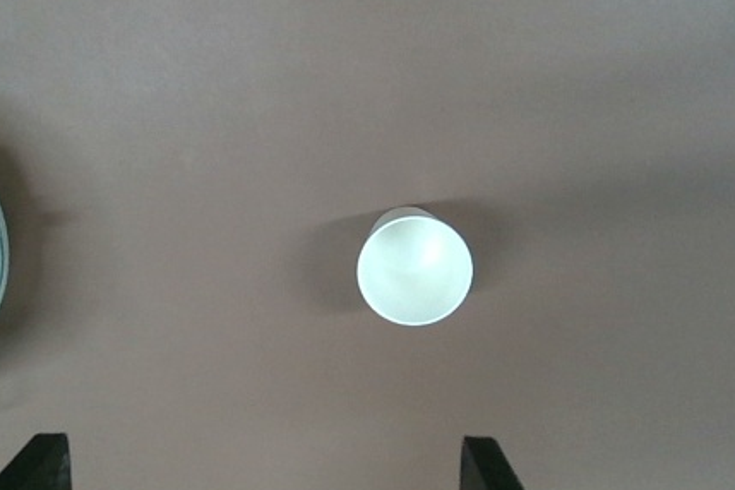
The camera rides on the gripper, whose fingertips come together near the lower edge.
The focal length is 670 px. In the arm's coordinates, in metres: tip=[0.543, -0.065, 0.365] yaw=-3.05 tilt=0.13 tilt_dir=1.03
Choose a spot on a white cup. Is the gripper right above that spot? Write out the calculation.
White cup: pixel (413, 257)
Going straight down, the gripper lands at: (331, 209)
Gap right in the picture ≈ 0.061 m
Gap up in the picture ≈ -0.027 m
Picture right, in the arm's axes = (cos(yaw), sin(yaw)) = (cos(-3.05), sin(-3.05)) = (-0.996, -0.091)
Picture up, in the arm's axes = (-sin(yaw), cos(yaw)) = (0.091, -0.996)
Move = gap right · picture right + gap up · picture up = 0.061 · (-0.996, -0.091) + (-0.027) · (0.091, -0.996) = (-0.063, 0.021) m
New position = tip + move = (0.543, -0.065) + (-0.063, 0.021) = (0.480, -0.044) m
Distance to move = √((-0.063)² + 0.021²) = 0.066 m
Lined up (within 0.02 m)? 0.066 ≥ 0.02, so no
